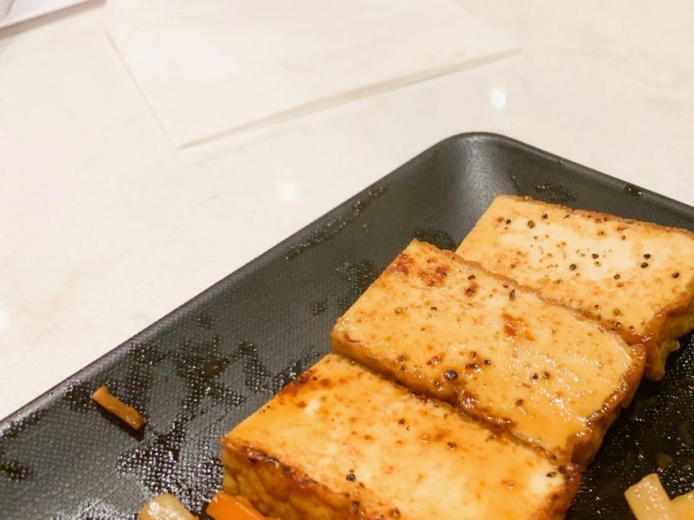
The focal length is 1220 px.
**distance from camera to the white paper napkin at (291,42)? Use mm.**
~418 mm

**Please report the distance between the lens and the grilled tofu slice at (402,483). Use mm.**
~240 mm

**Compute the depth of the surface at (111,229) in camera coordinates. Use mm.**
~338 mm

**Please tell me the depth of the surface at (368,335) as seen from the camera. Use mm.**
~270 mm

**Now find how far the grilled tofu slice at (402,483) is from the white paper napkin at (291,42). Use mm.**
~220 mm

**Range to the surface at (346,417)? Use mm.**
~253 mm

